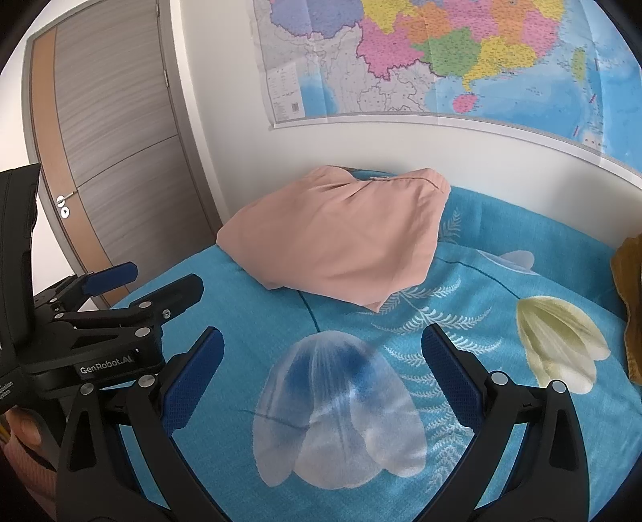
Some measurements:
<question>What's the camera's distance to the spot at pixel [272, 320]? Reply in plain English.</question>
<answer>Seen from the camera, the spot at pixel [272, 320] lies at a depth of 27.7 centimeters.</answer>
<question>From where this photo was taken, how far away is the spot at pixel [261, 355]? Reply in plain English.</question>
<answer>The picture puts the spot at pixel [261, 355] at a depth of 24.1 centimeters.</answer>
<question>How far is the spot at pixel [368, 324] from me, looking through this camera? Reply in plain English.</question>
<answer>From where the picture was taken, the spot at pixel [368, 324] is about 23.5 centimeters away.</answer>
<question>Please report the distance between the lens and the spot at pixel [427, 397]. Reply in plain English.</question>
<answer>The spot at pixel [427, 397] sits 15.6 centimeters from the camera.</answer>
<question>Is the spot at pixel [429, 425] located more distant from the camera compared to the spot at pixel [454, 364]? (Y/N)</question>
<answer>Y</answer>
